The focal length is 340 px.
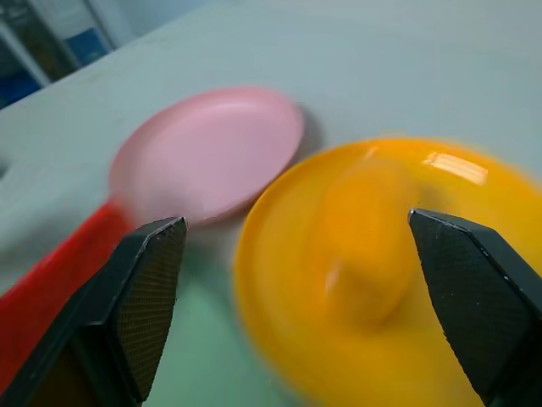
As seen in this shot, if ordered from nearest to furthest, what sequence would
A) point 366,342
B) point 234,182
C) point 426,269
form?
point 426,269 → point 366,342 → point 234,182

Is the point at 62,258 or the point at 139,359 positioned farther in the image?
the point at 62,258

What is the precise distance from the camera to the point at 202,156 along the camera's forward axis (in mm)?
326

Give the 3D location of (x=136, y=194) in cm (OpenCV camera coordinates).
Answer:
(-11.8, -0.8, 30.5)

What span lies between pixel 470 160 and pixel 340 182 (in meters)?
0.098

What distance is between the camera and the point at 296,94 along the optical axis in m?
0.361

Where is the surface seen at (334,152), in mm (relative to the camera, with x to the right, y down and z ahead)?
(54, -40, 263)

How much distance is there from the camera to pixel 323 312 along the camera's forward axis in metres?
0.193

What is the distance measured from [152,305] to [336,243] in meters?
0.118

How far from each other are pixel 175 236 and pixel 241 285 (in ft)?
0.378

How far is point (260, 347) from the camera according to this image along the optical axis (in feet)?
0.570

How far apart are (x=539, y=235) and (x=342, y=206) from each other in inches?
4.54

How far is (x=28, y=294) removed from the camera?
17.2cm

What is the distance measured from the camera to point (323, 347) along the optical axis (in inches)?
7.03

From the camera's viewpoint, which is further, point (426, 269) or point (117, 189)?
point (117, 189)

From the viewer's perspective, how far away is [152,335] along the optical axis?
0.241 ft

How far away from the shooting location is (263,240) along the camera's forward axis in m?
0.230

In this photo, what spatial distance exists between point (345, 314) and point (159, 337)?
4.70 inches

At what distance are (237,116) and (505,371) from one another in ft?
1.066

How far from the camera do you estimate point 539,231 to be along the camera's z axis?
0.627 feet

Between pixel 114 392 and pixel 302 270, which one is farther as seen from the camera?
pixel 302 270

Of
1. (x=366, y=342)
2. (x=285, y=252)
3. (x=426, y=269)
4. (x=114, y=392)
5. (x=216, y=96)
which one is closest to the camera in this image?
(x=114, y=392)

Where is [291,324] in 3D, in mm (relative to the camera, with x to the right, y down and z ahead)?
(14, 69, 190)
